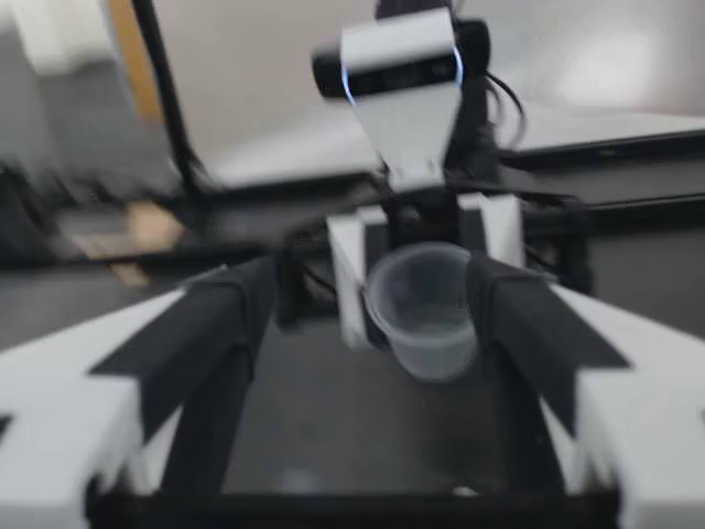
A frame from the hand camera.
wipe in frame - No.
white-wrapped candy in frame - No.
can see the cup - Yes.
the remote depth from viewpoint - Remote not found.
